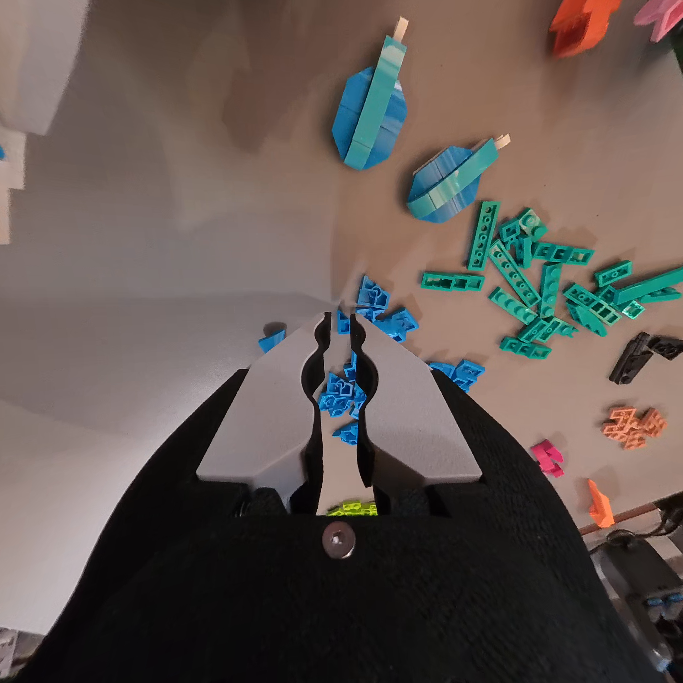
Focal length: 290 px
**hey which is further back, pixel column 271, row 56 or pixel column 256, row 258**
pixel column 256, row 258

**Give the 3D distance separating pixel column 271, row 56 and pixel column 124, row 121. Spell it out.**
six centimetres

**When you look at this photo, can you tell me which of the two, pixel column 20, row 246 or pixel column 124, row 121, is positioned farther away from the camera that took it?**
pixel column 20, row 246

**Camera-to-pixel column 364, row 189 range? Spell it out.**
thirteen centimetres

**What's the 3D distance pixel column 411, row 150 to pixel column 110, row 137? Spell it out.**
twelve centimetres

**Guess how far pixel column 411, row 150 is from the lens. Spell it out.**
twelve centimetres

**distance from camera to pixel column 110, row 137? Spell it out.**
eleven centimetres

